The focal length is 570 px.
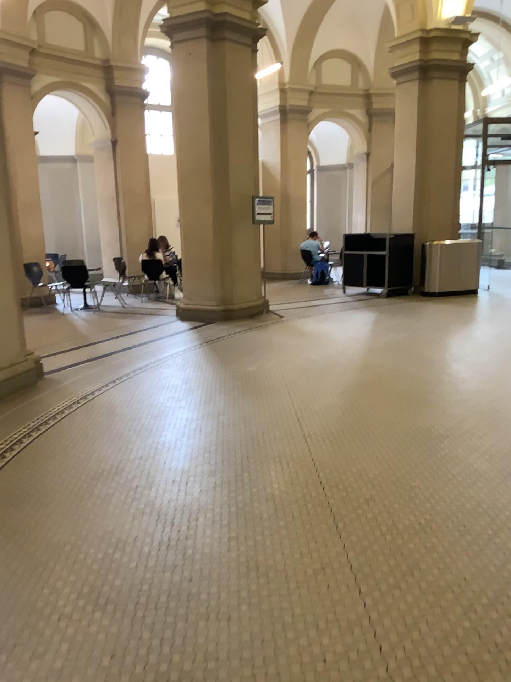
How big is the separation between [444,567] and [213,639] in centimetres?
102

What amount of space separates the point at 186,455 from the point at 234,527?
3.11 ft

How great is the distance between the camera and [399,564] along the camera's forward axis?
240 centimetres

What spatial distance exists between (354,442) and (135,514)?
5.02 feet

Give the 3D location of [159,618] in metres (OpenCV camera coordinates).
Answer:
(-0.36, 1.03, 2.11)

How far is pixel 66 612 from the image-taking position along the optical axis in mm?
2146

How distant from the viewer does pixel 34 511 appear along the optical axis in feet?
9.58

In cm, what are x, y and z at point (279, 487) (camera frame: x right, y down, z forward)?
(13, 81, 312)

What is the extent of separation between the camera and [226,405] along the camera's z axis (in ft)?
15.0

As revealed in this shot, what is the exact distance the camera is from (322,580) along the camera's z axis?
2309 mm

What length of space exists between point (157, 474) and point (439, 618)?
1776 mm

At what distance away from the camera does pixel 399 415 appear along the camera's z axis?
4.22 metres

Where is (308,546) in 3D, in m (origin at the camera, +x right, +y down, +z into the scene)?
(0.23, 0.93, 2.55)

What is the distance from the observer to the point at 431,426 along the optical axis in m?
4.00

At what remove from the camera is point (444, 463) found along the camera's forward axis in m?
3.38

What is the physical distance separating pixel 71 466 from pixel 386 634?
2163mm

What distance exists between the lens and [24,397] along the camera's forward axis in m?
4.86
